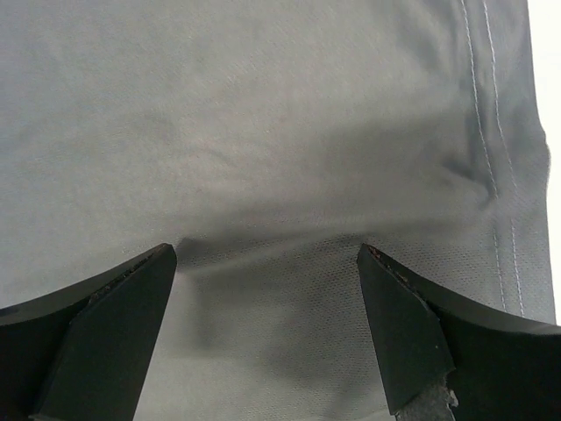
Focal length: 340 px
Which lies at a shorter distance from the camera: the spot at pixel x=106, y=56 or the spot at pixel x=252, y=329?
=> The spot at pixel x=106, y=56.
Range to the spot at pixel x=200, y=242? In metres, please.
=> Roughly 0.157 metres.
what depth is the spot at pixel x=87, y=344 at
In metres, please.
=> Roughly 0.083 metres.
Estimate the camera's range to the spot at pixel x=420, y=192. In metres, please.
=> Roughly 0.137 metres.
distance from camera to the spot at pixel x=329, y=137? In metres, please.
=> Roughly 0.137 metres.
